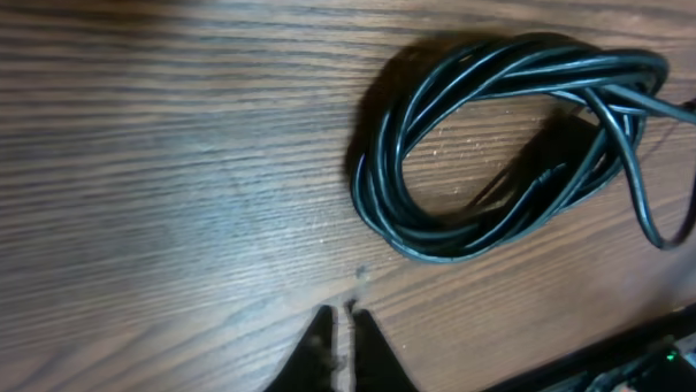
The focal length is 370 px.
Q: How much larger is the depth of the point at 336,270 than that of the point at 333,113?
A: 49 mm
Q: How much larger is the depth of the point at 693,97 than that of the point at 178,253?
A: 67 mm
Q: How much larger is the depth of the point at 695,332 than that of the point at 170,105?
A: 319 mm
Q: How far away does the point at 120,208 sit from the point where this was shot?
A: 124 mm
